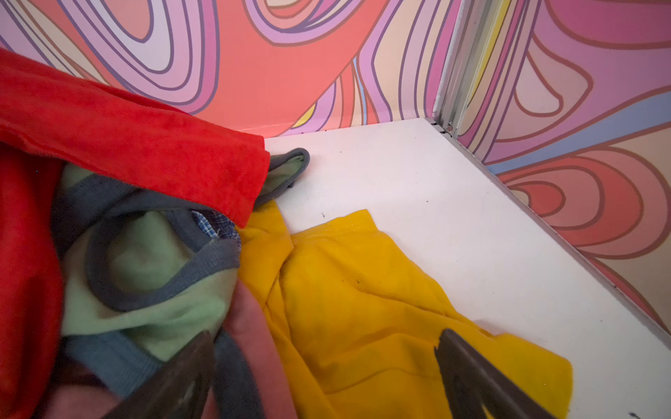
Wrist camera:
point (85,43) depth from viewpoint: 309 mm
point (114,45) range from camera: 315 mm
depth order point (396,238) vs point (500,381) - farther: point (396,238)
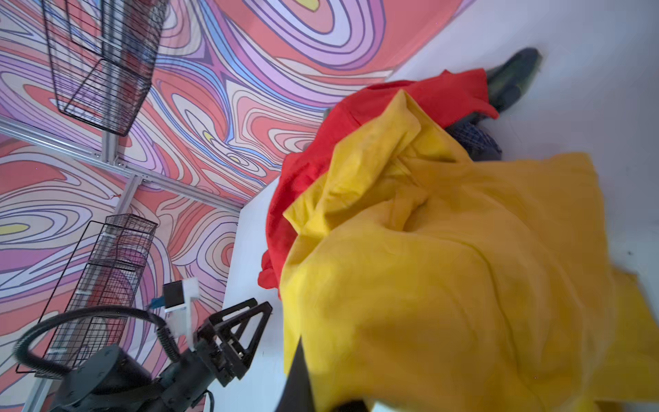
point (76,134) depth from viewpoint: 694 mm
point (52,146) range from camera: 700 mm
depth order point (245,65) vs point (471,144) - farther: point (245,65)
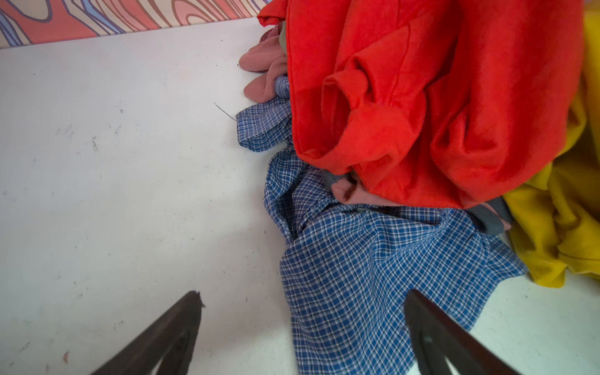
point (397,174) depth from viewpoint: 148 mm
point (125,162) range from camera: 240 mm
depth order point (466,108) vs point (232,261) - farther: point (232,261)
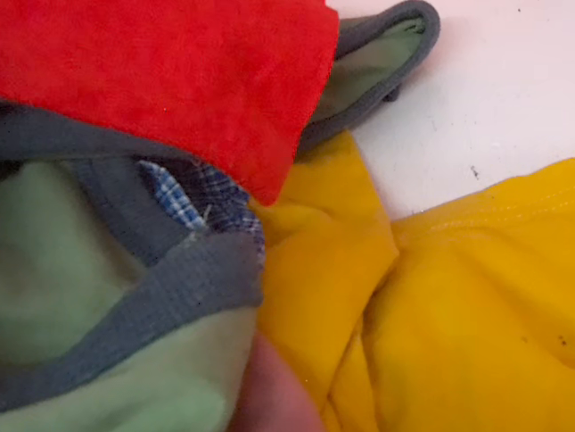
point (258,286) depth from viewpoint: 146 mm
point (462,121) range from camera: 263 mm
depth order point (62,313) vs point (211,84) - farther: point (211,84)
